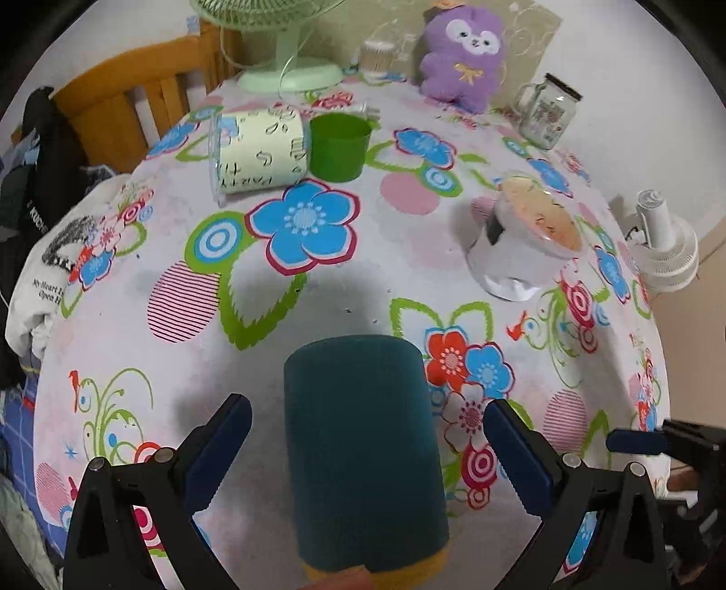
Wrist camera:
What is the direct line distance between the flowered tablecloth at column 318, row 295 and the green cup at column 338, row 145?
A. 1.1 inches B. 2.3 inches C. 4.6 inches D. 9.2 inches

C

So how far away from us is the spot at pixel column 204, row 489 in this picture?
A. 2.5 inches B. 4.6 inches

A

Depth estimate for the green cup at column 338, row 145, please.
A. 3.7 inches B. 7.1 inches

B

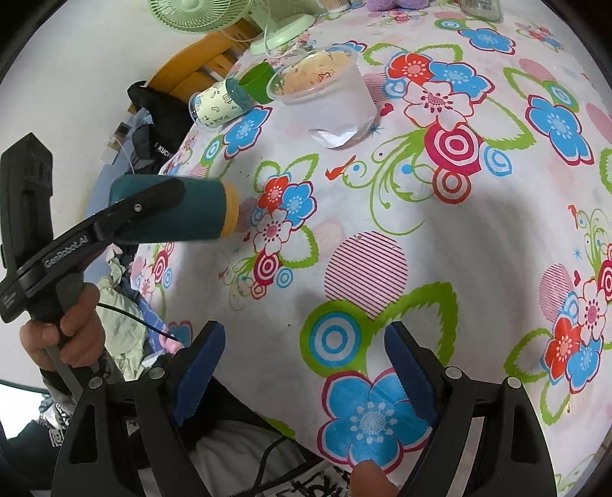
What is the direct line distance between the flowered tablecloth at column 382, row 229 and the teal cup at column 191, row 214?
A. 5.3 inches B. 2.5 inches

A

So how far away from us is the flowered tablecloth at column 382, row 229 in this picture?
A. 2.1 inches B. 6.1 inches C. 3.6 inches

B

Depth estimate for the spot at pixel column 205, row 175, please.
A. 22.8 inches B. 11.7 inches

B

